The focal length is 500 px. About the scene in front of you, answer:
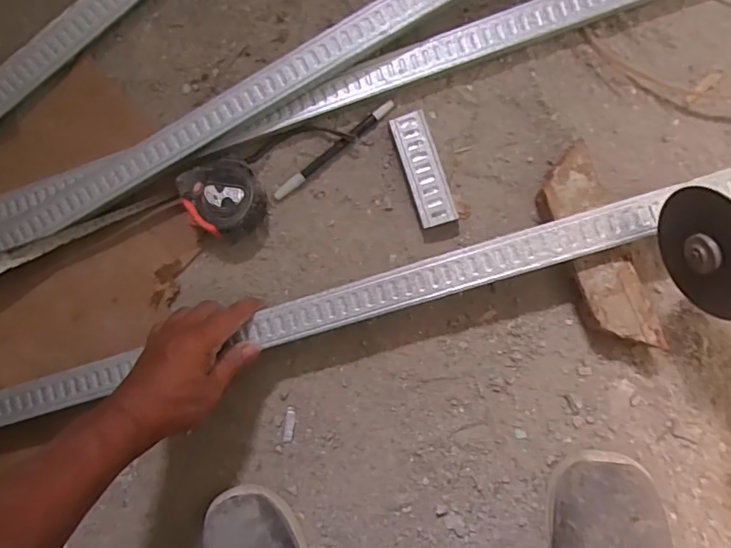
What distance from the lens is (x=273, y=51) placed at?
515 millimetres

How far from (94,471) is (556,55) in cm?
53.8

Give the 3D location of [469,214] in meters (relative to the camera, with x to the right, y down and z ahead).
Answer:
(0.100, -0.059, 0.501)

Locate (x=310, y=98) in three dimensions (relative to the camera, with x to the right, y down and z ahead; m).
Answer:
(-0.056, -0.173, 0.491)

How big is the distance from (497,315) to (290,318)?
200mm

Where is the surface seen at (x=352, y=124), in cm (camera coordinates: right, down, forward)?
(-1.4, -15.2, 51.1)

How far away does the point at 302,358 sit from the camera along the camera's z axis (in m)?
0.503

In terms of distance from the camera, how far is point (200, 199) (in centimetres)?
47.1

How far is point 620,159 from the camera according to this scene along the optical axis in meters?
0.503

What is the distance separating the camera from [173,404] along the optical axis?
0.384 m

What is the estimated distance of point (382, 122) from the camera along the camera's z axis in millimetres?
508

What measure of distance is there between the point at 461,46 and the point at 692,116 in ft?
0.746

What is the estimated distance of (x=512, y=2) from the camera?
1.670ft

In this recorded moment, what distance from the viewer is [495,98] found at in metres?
0.510

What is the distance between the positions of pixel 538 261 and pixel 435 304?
0.107 meters

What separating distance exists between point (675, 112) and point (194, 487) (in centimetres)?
59.9

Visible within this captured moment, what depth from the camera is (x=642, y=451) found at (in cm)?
48.1

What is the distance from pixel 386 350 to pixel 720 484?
0.317 metres
